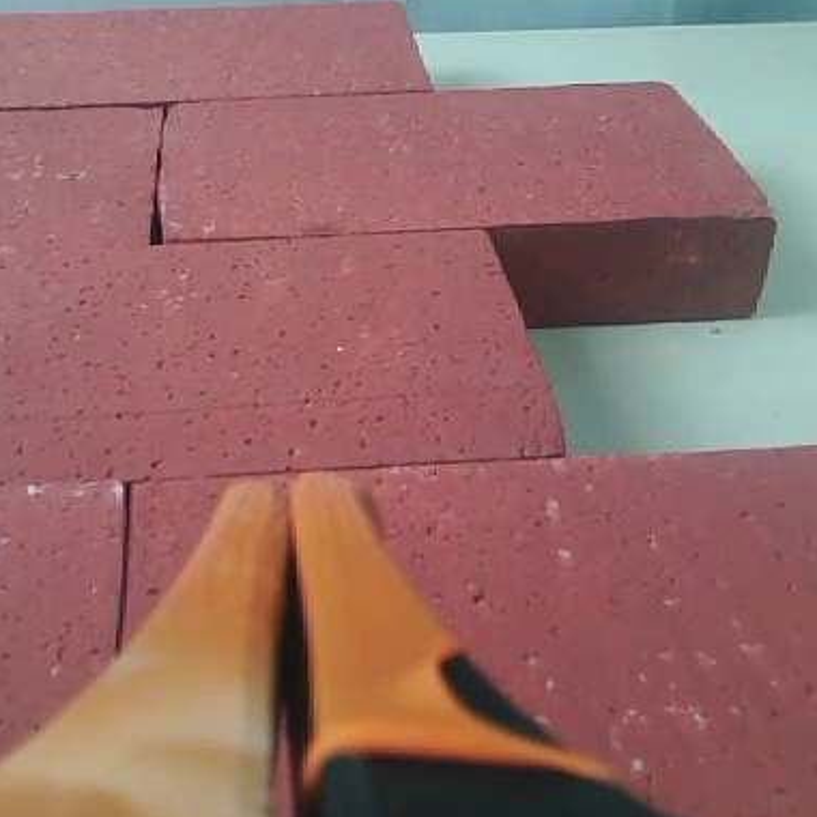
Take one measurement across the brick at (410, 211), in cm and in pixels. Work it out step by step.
Actual span ≈ 22.8 cm
Endpoints: (164, 222), (764, 197)
Apparent span = sqrt((764 - 164)^2 + (222 - 197)^2) = 601 px
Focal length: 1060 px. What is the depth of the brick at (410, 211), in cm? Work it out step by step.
Depth = focal length * actual span / apparent span = 1060 * 22.8 / 601 = 40.2 cm
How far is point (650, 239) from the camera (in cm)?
40.0
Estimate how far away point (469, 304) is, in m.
0.354
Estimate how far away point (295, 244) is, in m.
0.385
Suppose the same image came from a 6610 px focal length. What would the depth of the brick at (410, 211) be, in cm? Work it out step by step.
Depth = focal length * actual span / apparent span = 6610 * 22.8 / 601 = 250.8 cm
